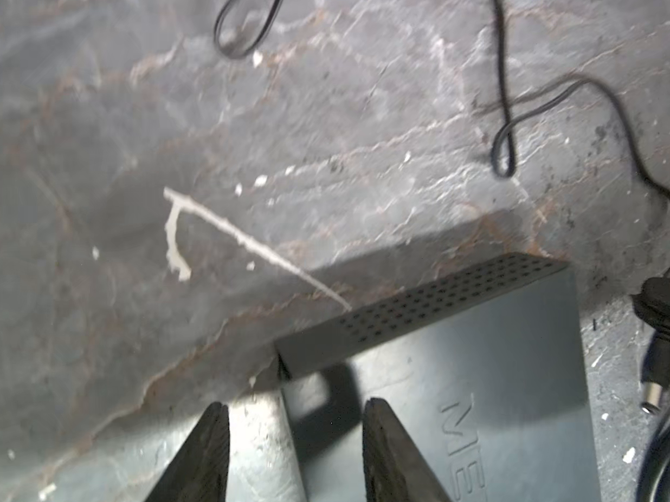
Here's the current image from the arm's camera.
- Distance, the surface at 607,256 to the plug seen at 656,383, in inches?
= 1.9
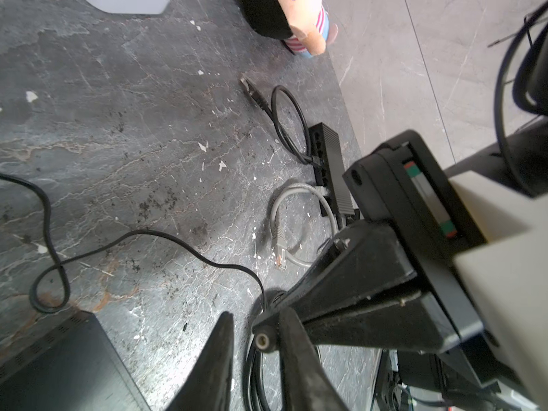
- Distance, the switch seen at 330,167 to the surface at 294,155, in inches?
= 3.1
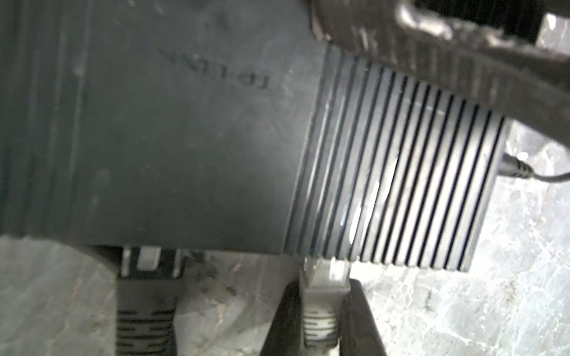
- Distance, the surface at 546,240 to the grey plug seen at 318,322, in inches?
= 4.3
